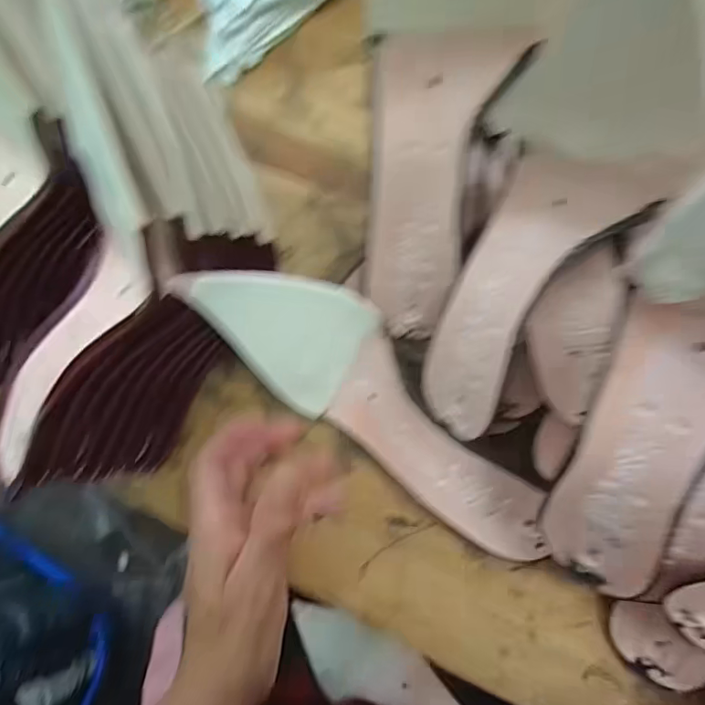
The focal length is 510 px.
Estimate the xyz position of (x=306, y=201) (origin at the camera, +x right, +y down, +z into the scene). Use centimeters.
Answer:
(-3.0, -10.0, 33.7)

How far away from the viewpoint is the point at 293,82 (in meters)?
0.346

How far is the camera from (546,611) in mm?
289

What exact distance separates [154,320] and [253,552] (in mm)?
121

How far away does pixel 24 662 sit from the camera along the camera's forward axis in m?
0.784

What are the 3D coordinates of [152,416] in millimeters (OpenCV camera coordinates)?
(-114, 37, 291)

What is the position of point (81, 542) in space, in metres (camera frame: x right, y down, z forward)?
(-0.533, 0.375, 1.005)

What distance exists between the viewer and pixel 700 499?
21.2cm

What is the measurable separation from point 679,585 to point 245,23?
39.4 centimetres

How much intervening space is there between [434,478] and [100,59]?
0.810ft

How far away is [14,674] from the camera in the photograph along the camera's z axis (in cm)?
78.0

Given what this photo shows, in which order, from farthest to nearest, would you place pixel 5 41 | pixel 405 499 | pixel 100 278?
pixel 405 499 > pixel 100 278 > pixel 5 41

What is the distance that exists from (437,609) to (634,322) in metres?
0.202

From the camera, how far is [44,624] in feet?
2.653

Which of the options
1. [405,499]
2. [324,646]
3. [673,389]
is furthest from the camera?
[324,646]

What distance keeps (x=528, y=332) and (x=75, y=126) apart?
234mm

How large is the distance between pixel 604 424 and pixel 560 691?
185 millimetres

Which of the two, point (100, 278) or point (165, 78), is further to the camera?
point (100, 278)

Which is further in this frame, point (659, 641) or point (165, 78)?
point (659, 641)

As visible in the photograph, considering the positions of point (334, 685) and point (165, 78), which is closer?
point (165, 78)

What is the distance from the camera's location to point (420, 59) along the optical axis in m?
0.224

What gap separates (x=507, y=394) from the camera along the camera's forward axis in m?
0.277

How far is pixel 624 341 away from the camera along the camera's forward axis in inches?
7.38
